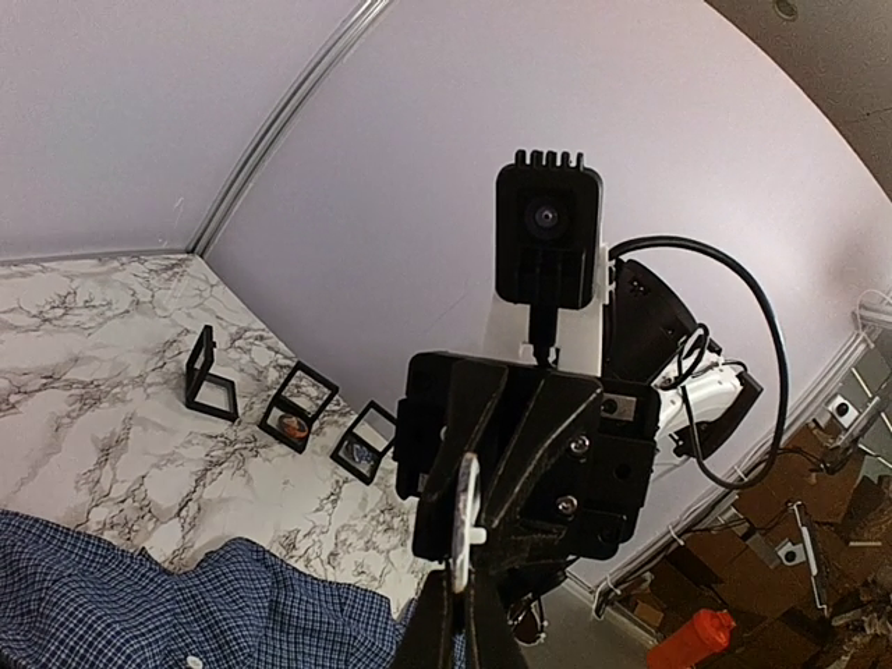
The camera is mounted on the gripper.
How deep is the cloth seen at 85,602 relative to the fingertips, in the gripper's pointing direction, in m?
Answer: around 0.041 m
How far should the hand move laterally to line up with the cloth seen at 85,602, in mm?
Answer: 213 mm left
